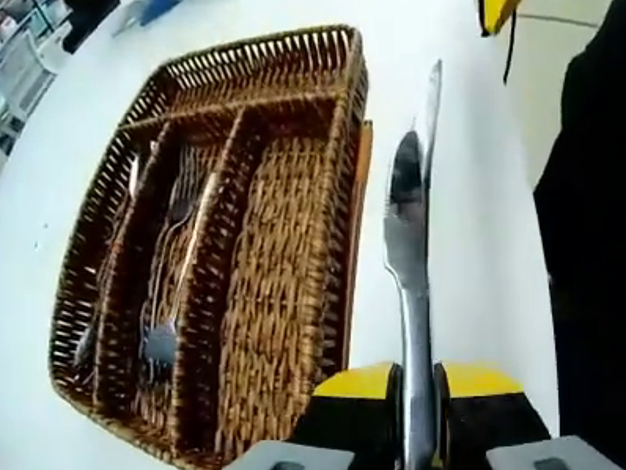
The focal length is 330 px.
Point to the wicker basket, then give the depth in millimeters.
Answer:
[320,230], 181 millimeters

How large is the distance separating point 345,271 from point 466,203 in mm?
98

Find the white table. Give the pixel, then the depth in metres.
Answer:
(206, 25), 0.464 metres

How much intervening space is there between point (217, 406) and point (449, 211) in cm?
21.3

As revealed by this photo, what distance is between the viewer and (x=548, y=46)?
3.879 feet

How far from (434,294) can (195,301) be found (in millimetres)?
154

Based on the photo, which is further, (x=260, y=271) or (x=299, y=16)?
(x=299, y=16)

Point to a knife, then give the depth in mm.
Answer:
(408,238), 153 mm

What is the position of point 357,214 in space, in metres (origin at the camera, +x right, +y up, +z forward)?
(0.031, 0.014, 0.232)

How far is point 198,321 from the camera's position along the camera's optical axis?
20.6 centimetres

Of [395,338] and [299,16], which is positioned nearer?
[395,338]

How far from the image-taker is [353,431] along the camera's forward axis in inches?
2.86

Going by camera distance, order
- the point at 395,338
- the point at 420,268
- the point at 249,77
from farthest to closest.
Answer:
the point at 249,77
the point at 395,338
the point at 420,268

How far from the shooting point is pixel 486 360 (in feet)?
0.558

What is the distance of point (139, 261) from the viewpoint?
9.95 inches

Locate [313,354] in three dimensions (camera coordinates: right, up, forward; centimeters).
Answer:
(-0.2, -5.9, 15.9)

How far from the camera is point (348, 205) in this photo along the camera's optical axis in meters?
0.228

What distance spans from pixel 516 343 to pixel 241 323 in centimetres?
18.1

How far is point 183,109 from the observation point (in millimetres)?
347

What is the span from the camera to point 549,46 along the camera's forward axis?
3.867 feet
